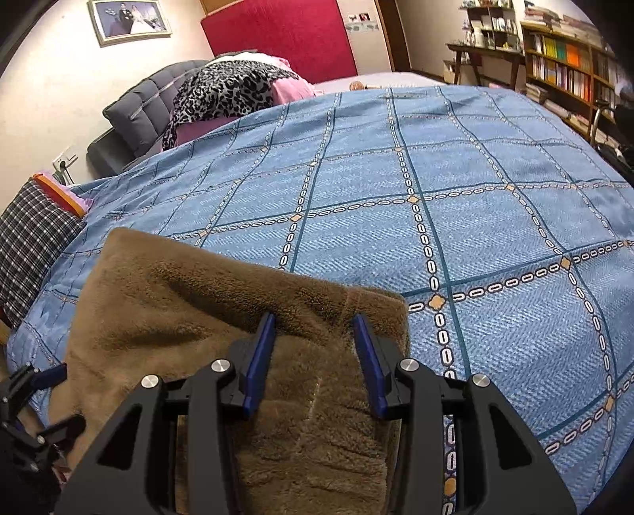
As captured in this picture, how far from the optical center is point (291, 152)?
406 mm

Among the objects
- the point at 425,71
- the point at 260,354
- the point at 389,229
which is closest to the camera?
the point at 260,354

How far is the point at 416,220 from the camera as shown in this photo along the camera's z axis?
0.703 ft

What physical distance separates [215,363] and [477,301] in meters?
0.162

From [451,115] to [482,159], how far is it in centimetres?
18.6

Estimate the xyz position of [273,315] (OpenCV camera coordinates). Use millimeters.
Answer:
(-21, 28, 120)

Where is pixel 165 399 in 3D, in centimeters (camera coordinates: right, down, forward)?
(-5.1, 4.8, 6.2)

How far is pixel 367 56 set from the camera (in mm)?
2412

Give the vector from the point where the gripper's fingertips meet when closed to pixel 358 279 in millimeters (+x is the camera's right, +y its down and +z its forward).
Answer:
(33, -21, 57)

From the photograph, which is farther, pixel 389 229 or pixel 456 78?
pixel 456 78

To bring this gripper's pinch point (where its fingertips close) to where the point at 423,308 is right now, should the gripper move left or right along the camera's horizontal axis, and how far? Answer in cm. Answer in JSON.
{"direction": "right", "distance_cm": 7.3}

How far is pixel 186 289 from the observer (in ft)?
0.409

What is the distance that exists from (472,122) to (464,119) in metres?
0.019

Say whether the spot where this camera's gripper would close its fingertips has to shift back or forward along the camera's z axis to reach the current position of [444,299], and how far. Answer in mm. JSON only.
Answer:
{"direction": "forward", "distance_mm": 21}

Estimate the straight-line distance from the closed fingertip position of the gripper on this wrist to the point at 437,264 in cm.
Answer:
11.0

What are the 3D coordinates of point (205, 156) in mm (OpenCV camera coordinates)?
(-268, -256, 521)

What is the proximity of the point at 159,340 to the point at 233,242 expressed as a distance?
172mm

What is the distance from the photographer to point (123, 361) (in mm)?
98

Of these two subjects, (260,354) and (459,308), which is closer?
(260,354)

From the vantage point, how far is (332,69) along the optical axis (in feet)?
7.879

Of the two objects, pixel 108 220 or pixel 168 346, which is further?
pixel 108 220

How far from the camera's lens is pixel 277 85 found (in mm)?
809

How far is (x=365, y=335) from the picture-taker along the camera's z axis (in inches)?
3.96

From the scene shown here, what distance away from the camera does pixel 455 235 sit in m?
0.187

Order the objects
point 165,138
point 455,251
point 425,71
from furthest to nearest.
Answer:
point 425,71 > point 165,138 > point 455,251

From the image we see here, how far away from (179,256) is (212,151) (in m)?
0.505

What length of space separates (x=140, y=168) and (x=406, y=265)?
2.771 ft
